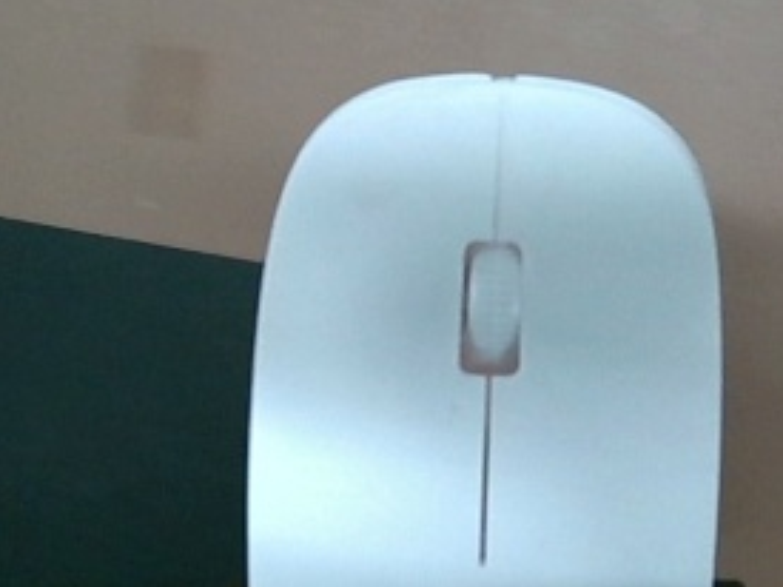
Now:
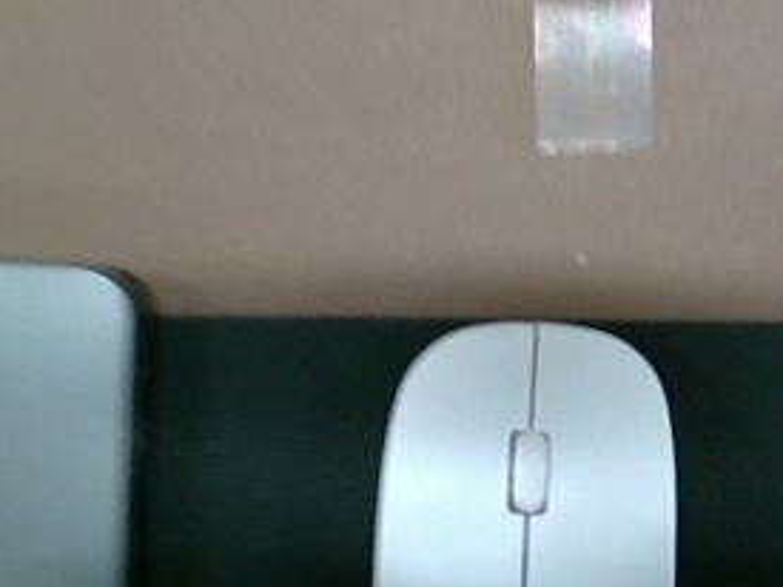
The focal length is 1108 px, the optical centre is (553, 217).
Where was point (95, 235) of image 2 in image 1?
out of view
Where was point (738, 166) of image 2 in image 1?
[242, 160]
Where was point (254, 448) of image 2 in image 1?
out of view
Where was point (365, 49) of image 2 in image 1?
[26, 53]
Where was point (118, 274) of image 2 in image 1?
out of view
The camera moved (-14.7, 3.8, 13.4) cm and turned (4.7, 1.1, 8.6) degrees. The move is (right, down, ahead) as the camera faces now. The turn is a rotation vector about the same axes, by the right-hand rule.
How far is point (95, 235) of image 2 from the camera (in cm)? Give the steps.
Same point in image 1: out of view, so can't triangulate
Depth by eye ≈ 23.2 cm
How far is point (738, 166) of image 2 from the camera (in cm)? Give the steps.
Same point in image 1: (242, 160)
Lens distortion: small
Without the rotation = (242, 160) rotated by (-4.7, -1.1, -8.6) degrees = (220, 300)
Disparity in x = 220 - 738 = -518 px
Pixels from centre = 220 - 553 = -333 px
Depth = (focal length · move right - pixels from centre · move ahead) / disparity = (1108 · (-14.7) - (-333) · 13.4) / (-518) = (-16287.6 - (-4462.2)) / (-518) = -11825.4 / (-518) = 22.8 cm
